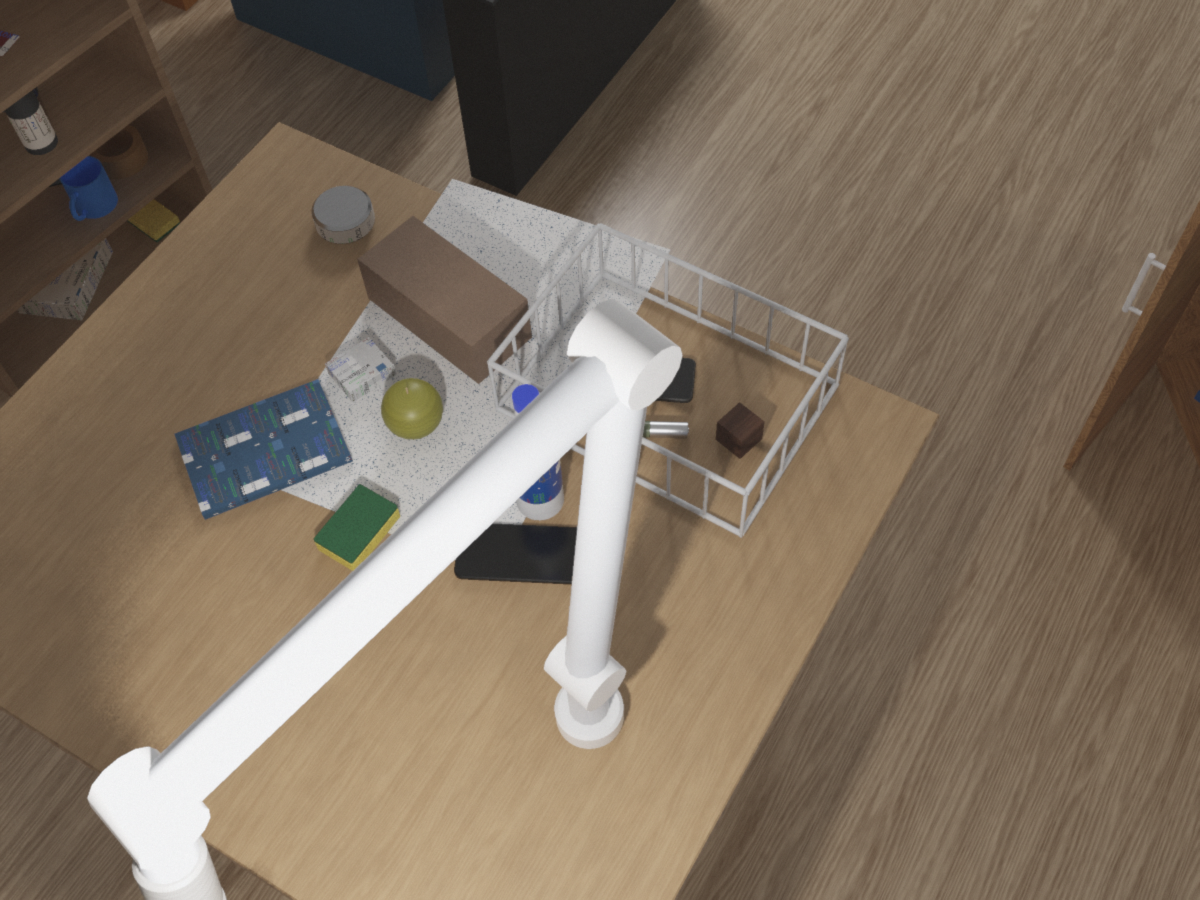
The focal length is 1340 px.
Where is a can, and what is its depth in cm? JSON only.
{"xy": [343, 214], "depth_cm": 187.6}
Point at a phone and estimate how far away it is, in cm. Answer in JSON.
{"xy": [520, 554], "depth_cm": 161.7}
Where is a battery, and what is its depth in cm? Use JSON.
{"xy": [665, 429], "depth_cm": 169.1}
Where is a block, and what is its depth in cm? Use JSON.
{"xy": [739, 430], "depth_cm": 166.0}
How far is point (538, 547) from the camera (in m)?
1.62
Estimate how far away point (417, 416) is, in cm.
166.4
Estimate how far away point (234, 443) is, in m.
1.71
